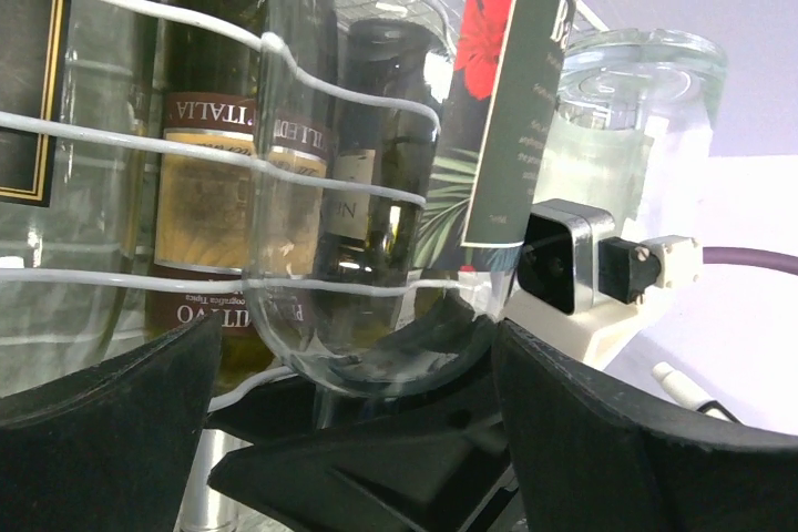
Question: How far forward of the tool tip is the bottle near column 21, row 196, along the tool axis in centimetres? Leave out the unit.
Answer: 2.2

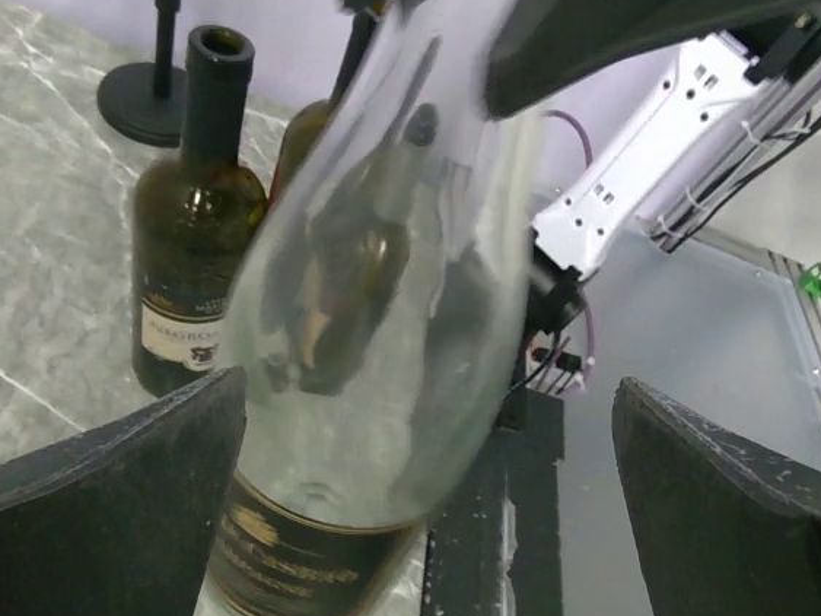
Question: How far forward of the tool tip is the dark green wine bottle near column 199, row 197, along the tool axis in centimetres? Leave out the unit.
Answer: 17.8

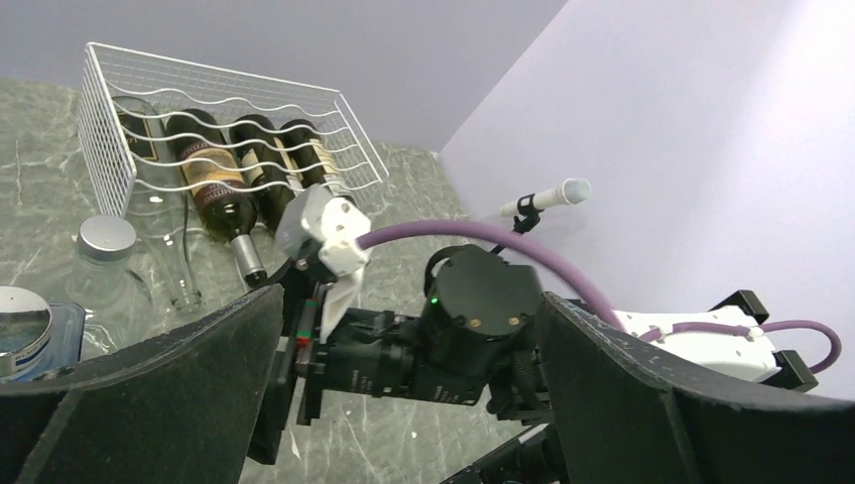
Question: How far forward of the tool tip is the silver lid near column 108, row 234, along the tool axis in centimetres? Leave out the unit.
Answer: 11.2

